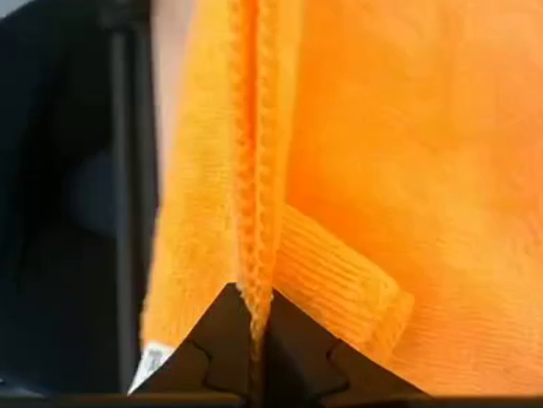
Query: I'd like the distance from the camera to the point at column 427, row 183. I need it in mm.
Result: 119 mm
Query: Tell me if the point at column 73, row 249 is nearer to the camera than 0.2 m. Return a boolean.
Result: false
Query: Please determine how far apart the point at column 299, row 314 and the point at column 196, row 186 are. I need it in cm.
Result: 5.2 cm
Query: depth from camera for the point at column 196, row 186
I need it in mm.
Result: 124 mm
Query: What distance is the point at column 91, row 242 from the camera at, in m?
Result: 0.480 m
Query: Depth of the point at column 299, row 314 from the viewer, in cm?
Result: 8.7 cm
